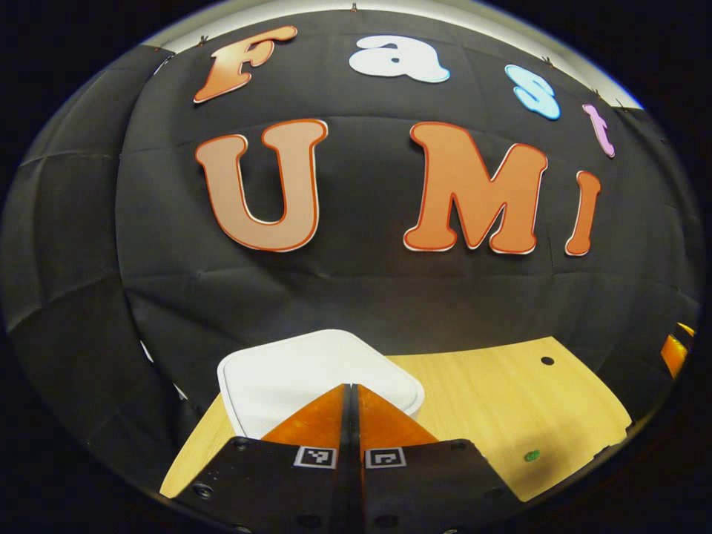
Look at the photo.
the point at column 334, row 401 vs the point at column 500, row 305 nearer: point at column 334, row 401
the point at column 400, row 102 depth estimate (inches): 15.3
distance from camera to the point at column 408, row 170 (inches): 17.5
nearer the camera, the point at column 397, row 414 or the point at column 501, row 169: point at column 397, row 414
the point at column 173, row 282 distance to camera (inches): 20.3
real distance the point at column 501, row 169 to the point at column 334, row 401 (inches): 22.9
